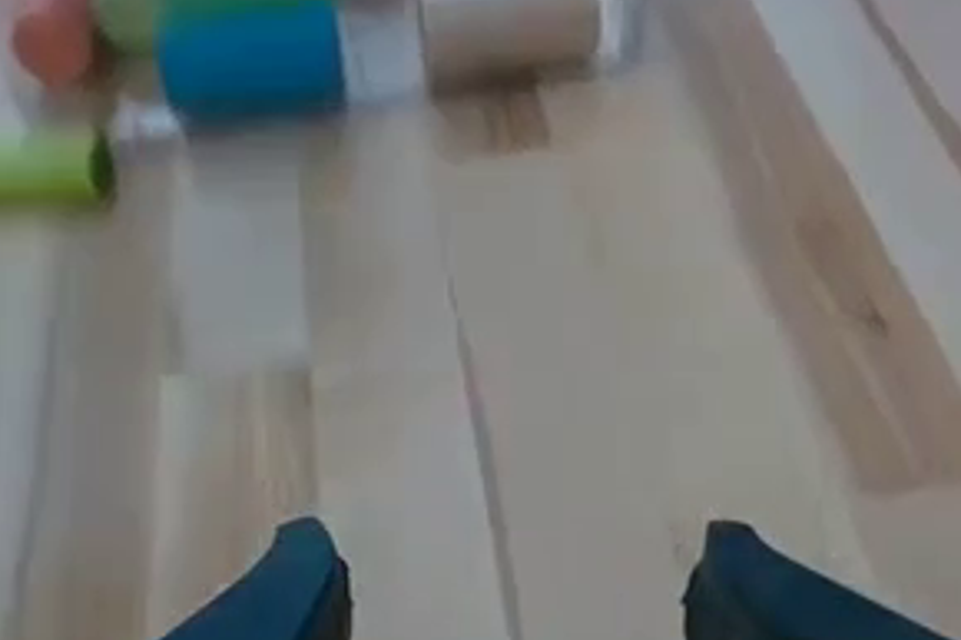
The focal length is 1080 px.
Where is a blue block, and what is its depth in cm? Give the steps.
Pixel: (253, 64)
Endpoints: (161, 72), (339, 54)
Apparent span = sqrt((339 - 161)^2 + (72 - 54)^2) = 179 px
Physical span: about 6.2 cm
Distance from the camera = focal length * physical span / apparent span = 1080 * 6.2 / 179 = 37.4 cm
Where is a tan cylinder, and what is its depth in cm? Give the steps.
Pixel: (511, 18)
Endpoints: (422, 35), (596, 8)
Apparent span = sqrt((596 - 422)^2 + (35 - 8)^2) = 176 px
Physical span: about 6.3 cm
Distance from the camera = focal length * physical span / apparent span = 1080 * 6.3 / 176 = 38.7 cm
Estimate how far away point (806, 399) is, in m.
0.294
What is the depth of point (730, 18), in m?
0.406
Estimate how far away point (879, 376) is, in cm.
29.6
